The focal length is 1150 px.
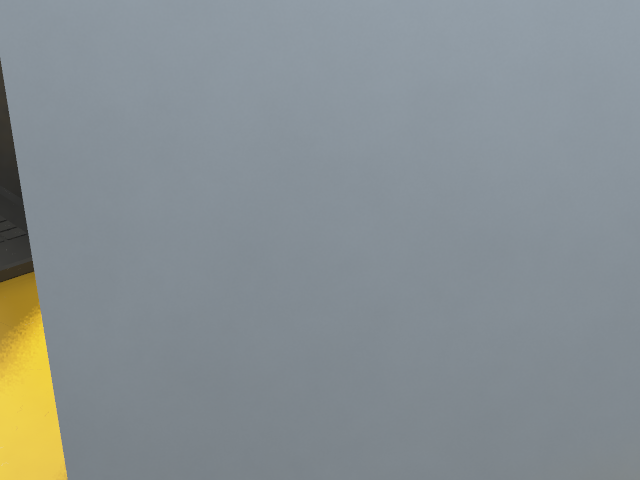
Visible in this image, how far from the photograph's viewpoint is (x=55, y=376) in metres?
0.35

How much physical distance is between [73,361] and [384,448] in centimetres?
10.5

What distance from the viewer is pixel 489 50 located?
32.5 centimetres

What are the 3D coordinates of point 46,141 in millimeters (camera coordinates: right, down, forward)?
(-77, -28, 321)

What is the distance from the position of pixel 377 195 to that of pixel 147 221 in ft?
0.22

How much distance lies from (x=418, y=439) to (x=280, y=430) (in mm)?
46

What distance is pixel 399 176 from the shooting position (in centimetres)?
33.8

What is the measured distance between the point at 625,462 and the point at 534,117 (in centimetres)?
13.0

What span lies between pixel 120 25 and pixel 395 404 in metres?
0.15

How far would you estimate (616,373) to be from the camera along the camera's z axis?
0.37 meters

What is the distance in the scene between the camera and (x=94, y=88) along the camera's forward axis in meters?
0.32

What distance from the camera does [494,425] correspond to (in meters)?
0.38

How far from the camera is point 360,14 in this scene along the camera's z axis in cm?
31.7

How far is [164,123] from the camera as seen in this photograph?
32.3 cm

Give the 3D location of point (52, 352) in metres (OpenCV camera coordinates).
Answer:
(-0.082, 0.034, 0.348)

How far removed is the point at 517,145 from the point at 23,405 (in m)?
0.43

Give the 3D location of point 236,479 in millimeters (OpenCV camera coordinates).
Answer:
(-27, 78, 374)

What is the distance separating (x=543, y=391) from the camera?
1.226 feet
